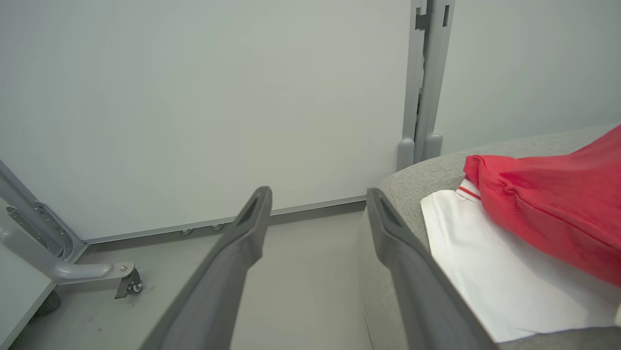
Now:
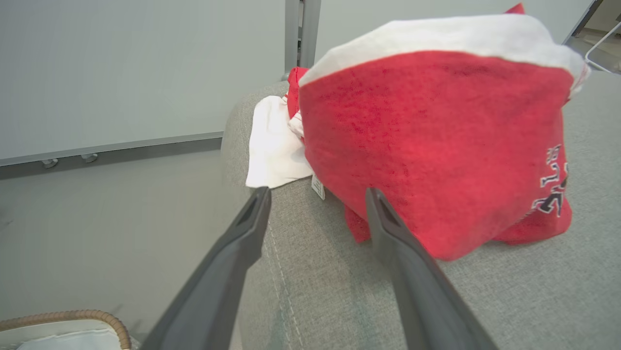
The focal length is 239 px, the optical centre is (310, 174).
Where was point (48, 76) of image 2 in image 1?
[196, 162]
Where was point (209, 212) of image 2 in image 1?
[328, 292]
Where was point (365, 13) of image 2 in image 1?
[499, 63]
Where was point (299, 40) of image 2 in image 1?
[420, 103]
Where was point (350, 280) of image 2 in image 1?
out of view
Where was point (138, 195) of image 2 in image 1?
[259, 267]
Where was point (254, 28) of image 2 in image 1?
[374, 100]
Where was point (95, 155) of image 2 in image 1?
[222, 224]
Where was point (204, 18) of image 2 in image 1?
[327, 99]
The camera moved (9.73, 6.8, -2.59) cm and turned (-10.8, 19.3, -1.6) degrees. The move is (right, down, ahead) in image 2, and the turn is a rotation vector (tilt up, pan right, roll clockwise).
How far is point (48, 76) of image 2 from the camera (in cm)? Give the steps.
Same point in image 1: (196, 162)
Lens distortion: too large to triangulate
Estimated depth ≈ 45.7 cm
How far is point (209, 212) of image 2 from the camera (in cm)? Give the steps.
Same point in image 1: (328, 292)
Lens distortion: small
Corrected for the turn = (328, 292) rotated by (10.8, -19.3, 1.6) degrees = (245, 242)
Parallax in x = 245 − 209 = 36 px
Pixels from centre = 245 − 310 = -65 px
Depth = (focal length × move right − pixels from centre × move ahead) / parallax = (239 × 9.73 − (-65) × (-2.59)) / 36 = (2325.47 − 168.35) / 36 = 2157.12 / 36 = 59.9 cm
